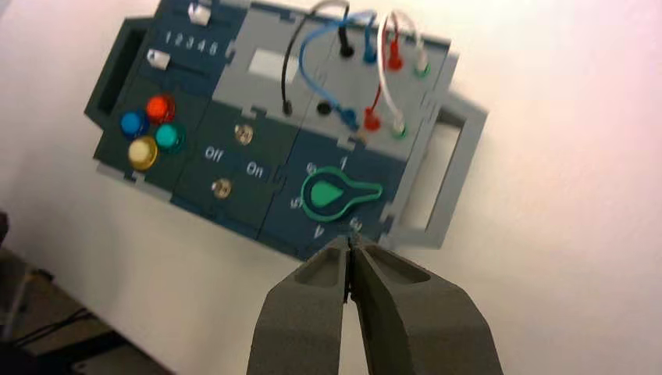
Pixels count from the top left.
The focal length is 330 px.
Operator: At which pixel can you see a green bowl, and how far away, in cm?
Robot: Not in this picture
Operator: Say the depth of the point at 179,182. (Unit: cm)
Robot: 31.4
Operator: Where in the image can you see a green dial?
Robot: 332,193
Operator: How far is the point at 469,158 from me, looking through this camera? (Unit: cm)
Robot: 26.0
